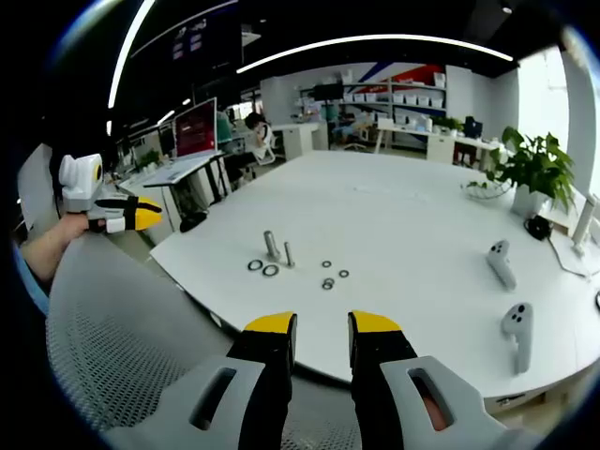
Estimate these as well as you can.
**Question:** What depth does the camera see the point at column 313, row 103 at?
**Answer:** 5.12 m

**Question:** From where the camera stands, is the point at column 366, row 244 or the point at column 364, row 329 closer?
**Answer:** The point at column 364, row 329

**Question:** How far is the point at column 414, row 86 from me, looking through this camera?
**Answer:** 3.91 m

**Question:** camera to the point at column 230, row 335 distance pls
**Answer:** 0.28 m

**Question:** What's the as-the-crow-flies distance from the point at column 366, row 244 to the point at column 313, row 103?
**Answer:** 5.95 m

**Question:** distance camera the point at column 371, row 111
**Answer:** 4.86 m

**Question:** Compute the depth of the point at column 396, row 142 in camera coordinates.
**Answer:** 4.67 m

